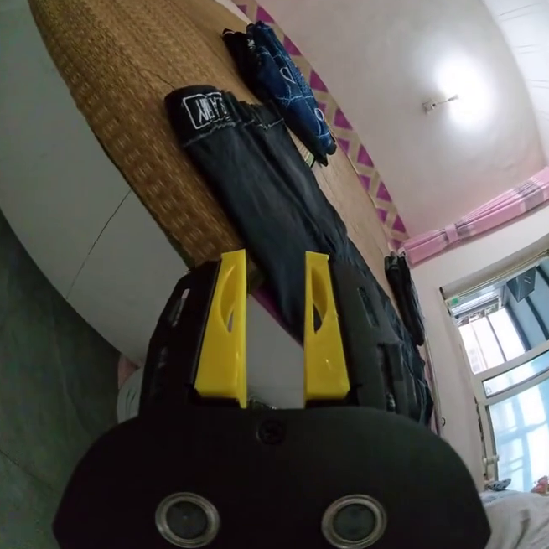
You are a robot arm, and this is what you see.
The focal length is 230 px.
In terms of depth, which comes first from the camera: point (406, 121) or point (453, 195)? point (406, 121)
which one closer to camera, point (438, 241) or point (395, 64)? point (395, 64)
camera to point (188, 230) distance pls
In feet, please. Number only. 0.7
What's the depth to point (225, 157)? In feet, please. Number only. 0.7
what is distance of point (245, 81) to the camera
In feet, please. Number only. 1.4
